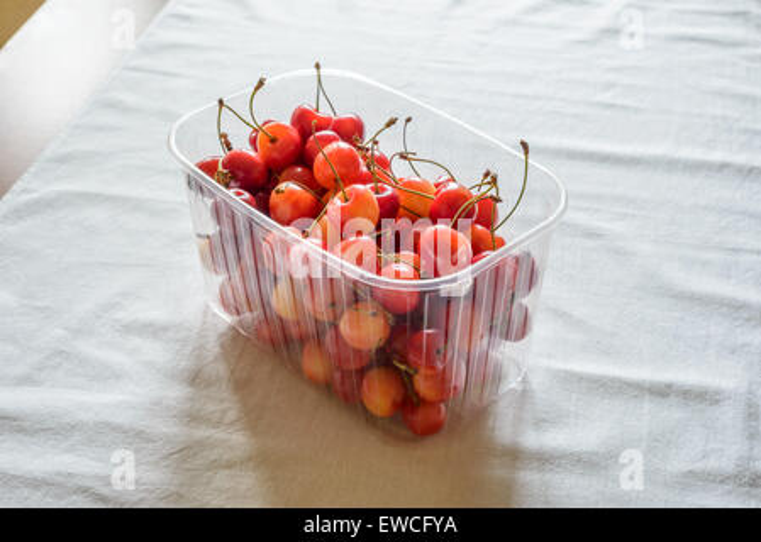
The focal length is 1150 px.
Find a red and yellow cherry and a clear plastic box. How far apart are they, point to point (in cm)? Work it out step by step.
Red and yellow cherry: pixel (365, 326), depth ≈ 46.6 cm
Clear plastic box: pixel (319, 304), depth ≈ 47.6 cm
Gap in the image plane ≈ 2.1 cm
Depth gap = 47.6 − 46.6 = 1.0 cm
Total distance = √(gap in the image plane² + depth gap²) = √(2.1² + 1.0²) = 2.3 cm
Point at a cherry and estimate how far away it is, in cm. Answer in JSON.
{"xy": [444, 251], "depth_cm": 45.9}
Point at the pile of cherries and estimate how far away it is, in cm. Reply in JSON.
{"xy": [373, 241], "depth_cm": 46.6}
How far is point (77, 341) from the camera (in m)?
0.55
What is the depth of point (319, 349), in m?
0.50
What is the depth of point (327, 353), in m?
0.50
